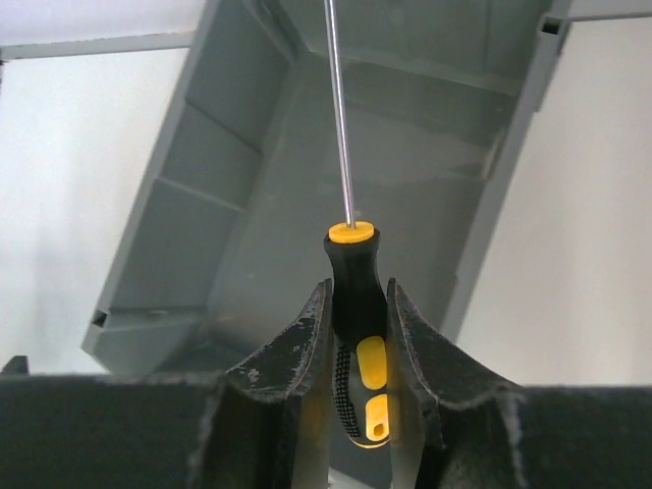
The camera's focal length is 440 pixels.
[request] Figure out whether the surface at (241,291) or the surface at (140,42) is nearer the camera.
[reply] For the surface at (140,42) versus the surface at (241,291), closer to the camera is the surface at (241,291).
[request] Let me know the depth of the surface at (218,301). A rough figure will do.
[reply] The surface at (218,301) sits 0.53 meters from the camera.
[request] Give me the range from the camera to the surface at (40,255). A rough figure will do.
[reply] The surface at (40,255) appears at a camera distance of 0.63 meters.
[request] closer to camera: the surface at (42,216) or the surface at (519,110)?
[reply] Between the surface at (519,110) and the surface at (42,216), the nearer to the camera turns out to be the surface at (519,110).
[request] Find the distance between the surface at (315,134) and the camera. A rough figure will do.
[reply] Measured from the camera, the surface at (315,134) is 0.52 meters away.
